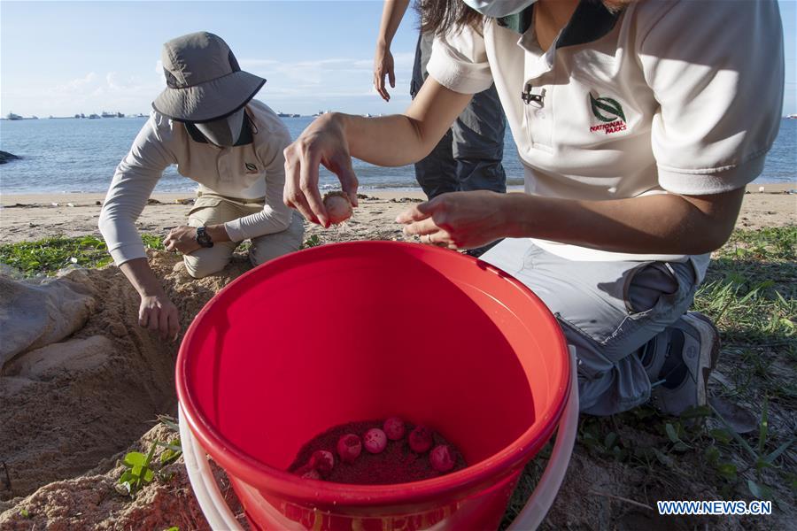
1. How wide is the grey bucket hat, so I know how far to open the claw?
Measured across, the grey bucket hat comes to 0.27m.
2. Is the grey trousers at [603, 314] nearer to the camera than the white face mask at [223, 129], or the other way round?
Between the white face mask at [223, 129] and the grey trousers at [603, 314], the one closer to the camera is the grey trousers.
